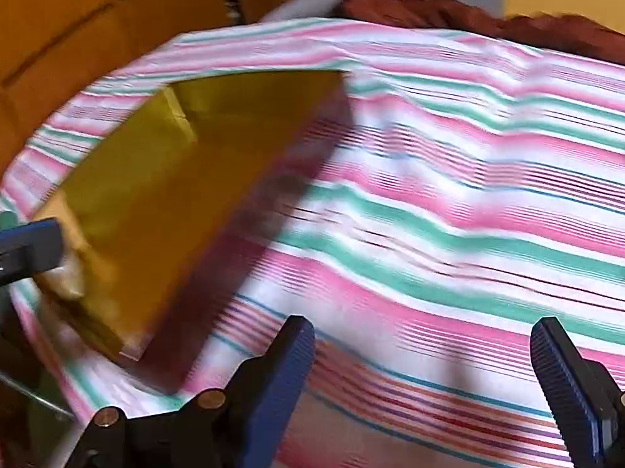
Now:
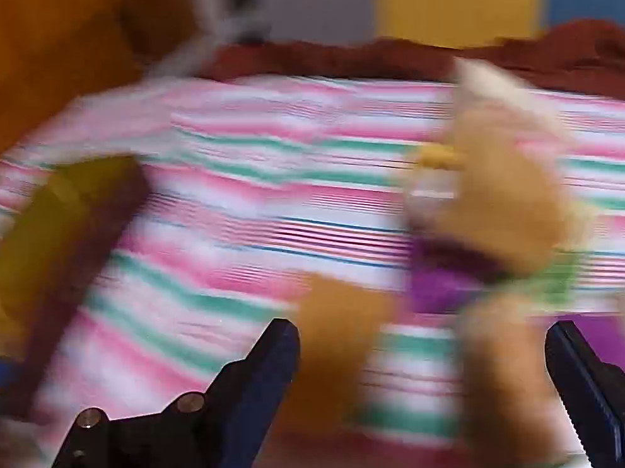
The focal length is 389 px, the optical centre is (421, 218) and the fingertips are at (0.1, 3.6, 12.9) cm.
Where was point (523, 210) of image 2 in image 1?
out of view
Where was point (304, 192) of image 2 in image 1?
[535, 141]
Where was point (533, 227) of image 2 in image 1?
out of view
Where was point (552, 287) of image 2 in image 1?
out of view
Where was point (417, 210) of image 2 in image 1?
out of view
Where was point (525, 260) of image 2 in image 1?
out of view
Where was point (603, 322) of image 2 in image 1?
out of view
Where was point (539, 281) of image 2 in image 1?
out of view
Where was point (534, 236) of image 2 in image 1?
out of view
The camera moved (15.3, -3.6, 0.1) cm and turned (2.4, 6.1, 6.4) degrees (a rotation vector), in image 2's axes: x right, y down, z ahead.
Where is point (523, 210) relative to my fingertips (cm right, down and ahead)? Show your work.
Match in image 1: out of view, so can't triangulate
Estimated depth ≈ 16.0 cm
Right of the camera = (x − centre x) × depth / focal length = (523 − 421) × 16.0 / 389 = 4.2 cm
Down from the camera = (y − centre y) × depth / focal length = (210 − 218) × 16.0 / 389 = -0.3 cm
From the fingertips = (right, down, depth) − fingertips = (4.2, -0.3, 16.0) − (0.1, 3.6, 12.9) = (4.1, -3.9, 3.1) cm
Is that point where the fingertips would close? no
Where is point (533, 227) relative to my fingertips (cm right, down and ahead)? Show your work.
Match in image 1: out of view, so can't triangulate
Estimated depth ≈ 16.4 cm
Right of the camera ≈ 4.9 cm
Down from the camera ≈ 0.4 cm
From the fingertips = (right, down, depth) − fingertips = (4.9, 0.4, 16.4) − (0.1, 3.6, 12.9) = (4.8, -3.2, 3.5) cm
Is that point where the fingertips would close? no
